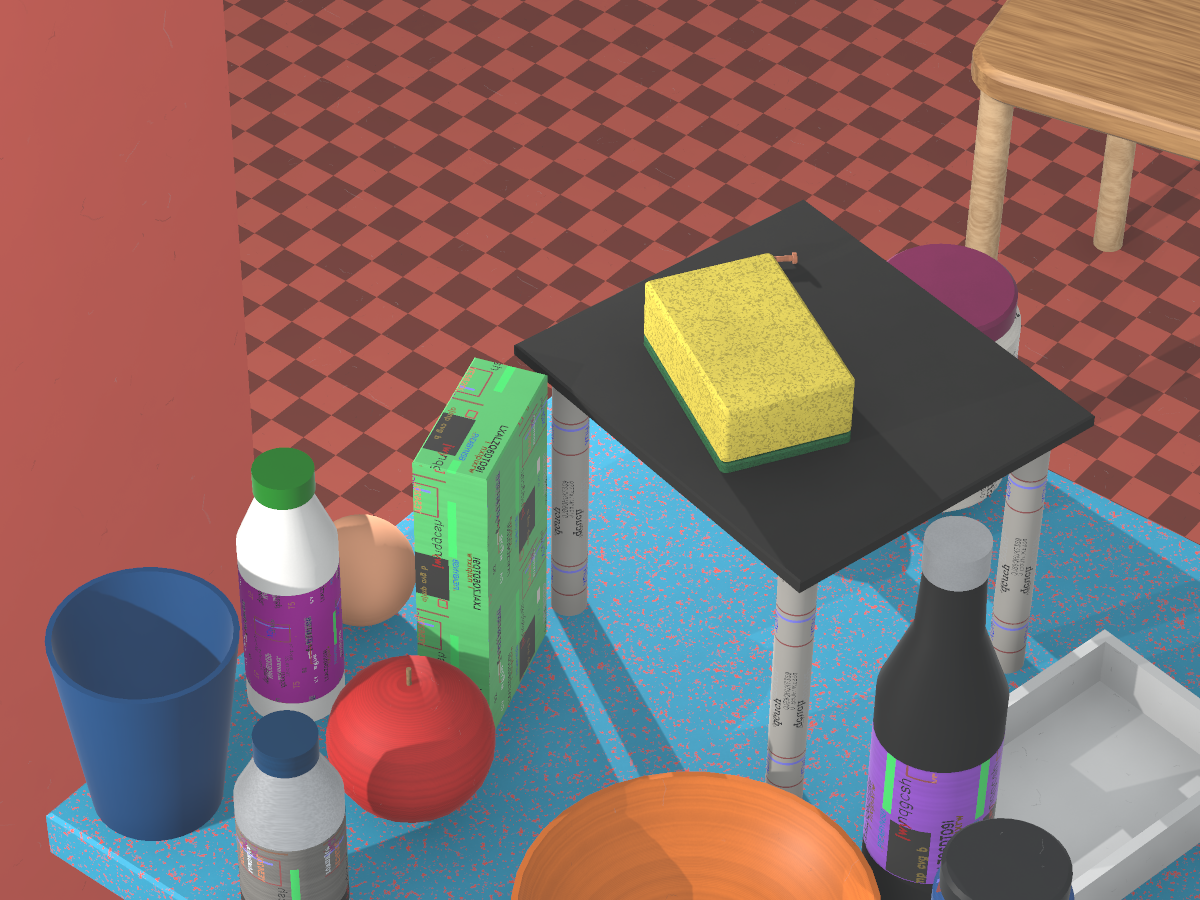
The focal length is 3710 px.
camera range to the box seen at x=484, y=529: 174 centimetres
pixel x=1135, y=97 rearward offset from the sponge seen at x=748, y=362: 123 centimetres
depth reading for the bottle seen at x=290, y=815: 167 centimetres
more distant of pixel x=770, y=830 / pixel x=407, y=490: pixel x=407, y=490
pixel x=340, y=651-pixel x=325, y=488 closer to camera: pixel x=340, y=651
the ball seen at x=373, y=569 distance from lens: 186 centimetres
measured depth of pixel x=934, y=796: 168 centimetres
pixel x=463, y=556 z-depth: 176 centimetres
